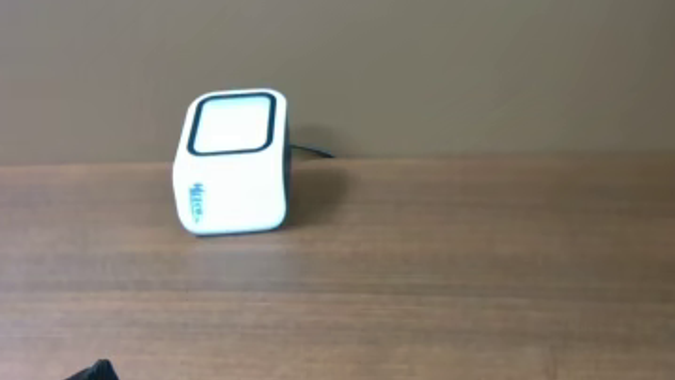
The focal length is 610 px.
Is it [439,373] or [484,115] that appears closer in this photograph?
[439,373]

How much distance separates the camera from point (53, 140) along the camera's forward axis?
69.5cm

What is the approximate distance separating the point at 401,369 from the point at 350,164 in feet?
0.978

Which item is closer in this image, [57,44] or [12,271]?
[12,271]

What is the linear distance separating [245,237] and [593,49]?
364 millimetres

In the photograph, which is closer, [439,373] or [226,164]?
[439,373]

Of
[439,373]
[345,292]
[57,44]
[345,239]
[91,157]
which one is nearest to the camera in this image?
[439,373]

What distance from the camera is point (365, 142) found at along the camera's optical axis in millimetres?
638

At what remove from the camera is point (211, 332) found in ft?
1.360

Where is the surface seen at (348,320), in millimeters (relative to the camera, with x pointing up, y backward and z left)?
(-87, -409, -9)

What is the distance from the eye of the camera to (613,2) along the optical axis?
1.737 ft

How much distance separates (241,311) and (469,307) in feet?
0.510

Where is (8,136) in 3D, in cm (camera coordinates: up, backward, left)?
(5.8, -70.3, 35.1)

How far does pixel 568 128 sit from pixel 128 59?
0.448 metres

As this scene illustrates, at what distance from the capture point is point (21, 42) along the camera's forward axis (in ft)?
2.123

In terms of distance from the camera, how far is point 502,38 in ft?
1.847

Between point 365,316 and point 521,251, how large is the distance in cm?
13.7

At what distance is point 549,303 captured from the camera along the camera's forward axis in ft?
1.305

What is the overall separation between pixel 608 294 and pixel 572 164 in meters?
0.208

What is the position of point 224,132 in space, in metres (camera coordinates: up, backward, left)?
(0.049, -0.537, 0.094)

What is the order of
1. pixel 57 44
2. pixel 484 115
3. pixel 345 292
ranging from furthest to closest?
pixel 57 44, pixel 484 115, pixel 345 292

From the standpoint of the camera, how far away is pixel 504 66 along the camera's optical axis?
0.575m

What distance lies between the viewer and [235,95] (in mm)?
573
